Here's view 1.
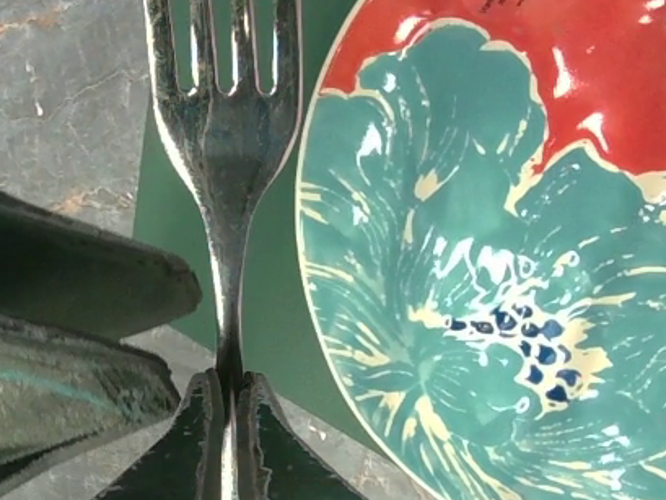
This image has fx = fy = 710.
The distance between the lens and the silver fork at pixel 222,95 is 141 mm.
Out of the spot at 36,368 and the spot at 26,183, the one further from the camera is the spot at 26,183.
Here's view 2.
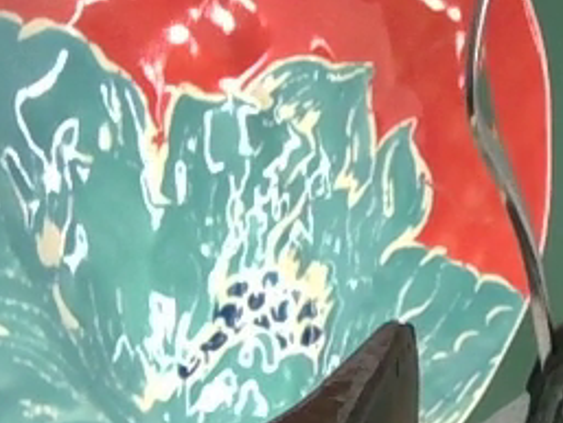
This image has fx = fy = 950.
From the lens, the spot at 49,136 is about 240 mm away.
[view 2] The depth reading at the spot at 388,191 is 303 mm.
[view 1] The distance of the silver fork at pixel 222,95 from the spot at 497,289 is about 138 mm.
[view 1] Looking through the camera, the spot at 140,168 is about 350 mm away.
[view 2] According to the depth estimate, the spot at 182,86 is 260 mm from the camera.
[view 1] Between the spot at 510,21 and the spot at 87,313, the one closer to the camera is the spot at 87,313.
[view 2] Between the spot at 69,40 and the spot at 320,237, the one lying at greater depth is the spot at 320,237.
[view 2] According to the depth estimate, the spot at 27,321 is 236 mm from the camera.
